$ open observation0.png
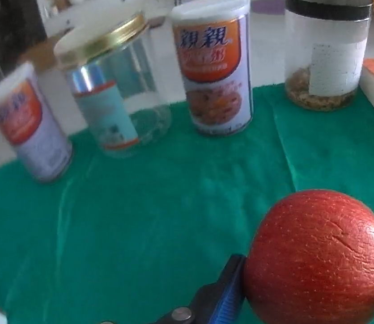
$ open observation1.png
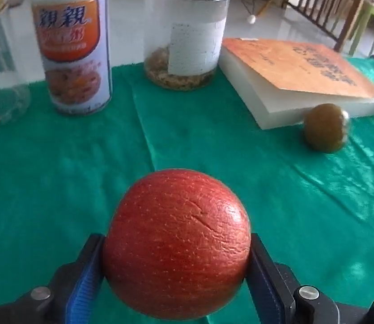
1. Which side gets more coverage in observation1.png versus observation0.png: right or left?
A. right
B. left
A. right
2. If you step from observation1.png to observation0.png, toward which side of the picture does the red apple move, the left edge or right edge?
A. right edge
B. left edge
A. right edge
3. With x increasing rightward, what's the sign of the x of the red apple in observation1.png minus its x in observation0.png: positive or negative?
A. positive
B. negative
B. negative
